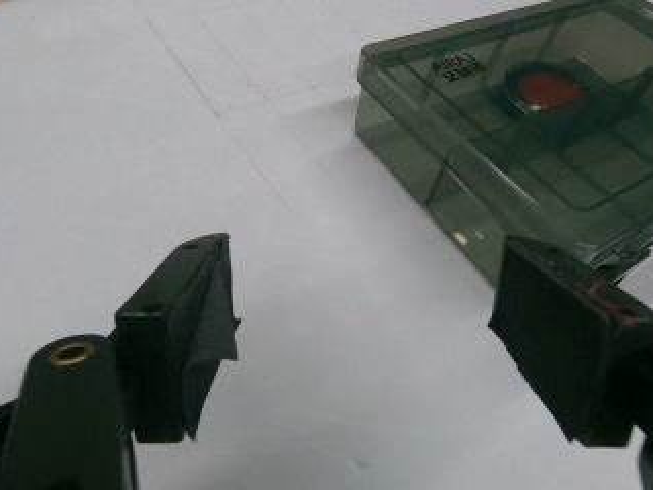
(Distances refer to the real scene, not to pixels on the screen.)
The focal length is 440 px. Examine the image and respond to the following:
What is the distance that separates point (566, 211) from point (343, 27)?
7.47 inches

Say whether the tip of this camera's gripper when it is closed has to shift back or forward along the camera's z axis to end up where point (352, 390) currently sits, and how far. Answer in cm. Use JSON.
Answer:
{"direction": "forward", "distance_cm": 4.4}

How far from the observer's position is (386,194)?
0.216m

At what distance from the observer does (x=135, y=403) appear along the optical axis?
7.2cm

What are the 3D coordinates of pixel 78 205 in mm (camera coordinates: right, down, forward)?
(-108, -17, 190)

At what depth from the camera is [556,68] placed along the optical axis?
0.927 feet

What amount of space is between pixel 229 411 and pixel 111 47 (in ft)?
0.744

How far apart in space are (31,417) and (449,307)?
6.11 inches

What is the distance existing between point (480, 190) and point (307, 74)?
0.475 ft

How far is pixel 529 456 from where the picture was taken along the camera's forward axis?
5.96 inches

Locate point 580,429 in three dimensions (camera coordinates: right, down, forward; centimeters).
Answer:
(4.3, 3.2, 7.6)

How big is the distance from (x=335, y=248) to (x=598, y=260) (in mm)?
101

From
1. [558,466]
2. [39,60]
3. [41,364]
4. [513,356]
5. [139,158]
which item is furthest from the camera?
[39,60]

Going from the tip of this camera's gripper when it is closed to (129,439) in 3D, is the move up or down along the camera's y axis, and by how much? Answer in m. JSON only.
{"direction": "down", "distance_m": 0.017}

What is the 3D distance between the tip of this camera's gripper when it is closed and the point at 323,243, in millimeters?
81

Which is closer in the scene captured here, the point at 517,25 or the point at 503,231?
the point at 503,231

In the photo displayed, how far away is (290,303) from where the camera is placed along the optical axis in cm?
17.5

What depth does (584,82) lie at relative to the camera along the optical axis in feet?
0.906

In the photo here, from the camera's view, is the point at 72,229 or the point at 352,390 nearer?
the point at 352,390

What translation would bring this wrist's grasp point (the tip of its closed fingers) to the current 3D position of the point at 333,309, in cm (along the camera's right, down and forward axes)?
(-0.5, 1.8, 6.2)

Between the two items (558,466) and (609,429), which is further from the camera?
(558,466)

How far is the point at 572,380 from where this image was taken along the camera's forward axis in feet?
0.253

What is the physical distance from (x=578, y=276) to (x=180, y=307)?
7.2 cm

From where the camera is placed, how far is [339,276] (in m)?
0.185

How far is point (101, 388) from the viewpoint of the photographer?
0.197ft

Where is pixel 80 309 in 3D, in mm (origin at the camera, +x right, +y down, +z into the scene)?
(-91, 24, 163)

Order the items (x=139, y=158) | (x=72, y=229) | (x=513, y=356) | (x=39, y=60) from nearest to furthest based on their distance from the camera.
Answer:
(x=513, y=356)
(x=72, y=229)
(x=139, y=158)
(x=39, y=60)
